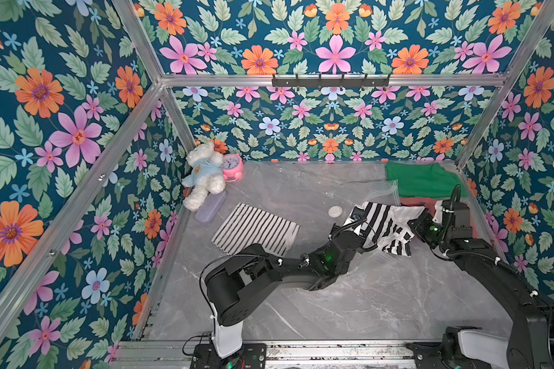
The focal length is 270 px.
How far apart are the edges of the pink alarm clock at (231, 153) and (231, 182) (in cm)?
13.7
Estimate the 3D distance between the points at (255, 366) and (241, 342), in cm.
15.8
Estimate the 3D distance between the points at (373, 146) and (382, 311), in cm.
67.3
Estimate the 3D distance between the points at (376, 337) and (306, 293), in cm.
24.0
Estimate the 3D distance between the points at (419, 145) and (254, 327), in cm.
95.5
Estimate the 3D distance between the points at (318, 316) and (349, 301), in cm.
10.4
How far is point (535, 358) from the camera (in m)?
0.412
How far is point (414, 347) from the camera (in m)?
0.764
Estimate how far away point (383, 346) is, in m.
0.777
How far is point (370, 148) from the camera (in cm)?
121.0
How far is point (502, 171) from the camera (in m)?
1.002
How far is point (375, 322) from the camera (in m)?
0.815
